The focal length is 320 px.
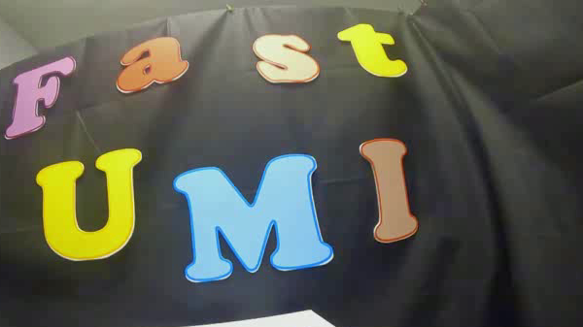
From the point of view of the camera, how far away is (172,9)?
6.404 feet

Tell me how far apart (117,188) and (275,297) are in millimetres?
483

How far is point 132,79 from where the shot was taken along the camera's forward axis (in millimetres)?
844

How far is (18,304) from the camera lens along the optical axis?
519mm

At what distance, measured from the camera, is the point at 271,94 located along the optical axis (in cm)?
86.2

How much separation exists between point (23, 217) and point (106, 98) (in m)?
0.453

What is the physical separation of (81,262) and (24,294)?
21.6cm

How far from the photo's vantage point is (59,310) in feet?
1.787

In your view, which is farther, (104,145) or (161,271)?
(104,145)

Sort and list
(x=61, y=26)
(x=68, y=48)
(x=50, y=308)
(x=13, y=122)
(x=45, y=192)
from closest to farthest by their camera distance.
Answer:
(x=50, y=308)
(x=45, y=192)
(x=13, y=122)
(x=68, y=48)
(x=61, y=26)

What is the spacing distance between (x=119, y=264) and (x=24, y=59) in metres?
0.992

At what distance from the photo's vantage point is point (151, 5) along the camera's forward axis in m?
1.865

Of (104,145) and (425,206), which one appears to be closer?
(104,145)

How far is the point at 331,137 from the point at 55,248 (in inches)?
30.47

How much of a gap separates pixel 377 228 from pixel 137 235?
1.904ft

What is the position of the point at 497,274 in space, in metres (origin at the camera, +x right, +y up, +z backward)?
(0.604, -0.295, -0.713)

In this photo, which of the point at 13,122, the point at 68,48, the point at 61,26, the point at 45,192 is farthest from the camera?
the point at 61,26

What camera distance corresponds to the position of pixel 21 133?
71.2cm

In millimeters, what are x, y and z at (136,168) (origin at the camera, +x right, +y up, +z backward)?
(-374, 0, -717)

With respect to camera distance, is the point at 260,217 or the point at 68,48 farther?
the point at 68,48

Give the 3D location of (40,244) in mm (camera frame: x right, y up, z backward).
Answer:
(-625, -198, -592)

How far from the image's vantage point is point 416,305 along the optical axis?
0.729 metres

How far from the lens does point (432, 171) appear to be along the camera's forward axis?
0.852 m
